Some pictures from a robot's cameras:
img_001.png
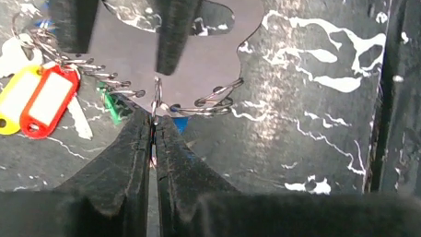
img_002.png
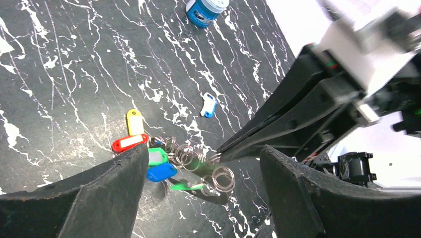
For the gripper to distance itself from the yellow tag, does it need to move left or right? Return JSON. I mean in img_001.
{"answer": "right"}
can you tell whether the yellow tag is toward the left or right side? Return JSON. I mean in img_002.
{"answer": "left"}
